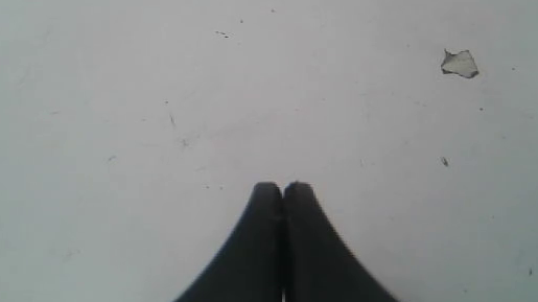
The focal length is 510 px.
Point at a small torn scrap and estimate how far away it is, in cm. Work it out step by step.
Pixel: (459, 64)
Endpoints: (442, 63), (475, 64)
Span in the image = sqrt((475 - 442)^2 + (64 - 63)^2) = 33 px
Real span: about 1.9 cm
Depth = focal length * real span / span in the image = 510 * 1.9 / 33 = 29.4 cm
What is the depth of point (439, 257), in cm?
22.2
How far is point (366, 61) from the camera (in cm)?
29.9
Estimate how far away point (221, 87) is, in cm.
28.5
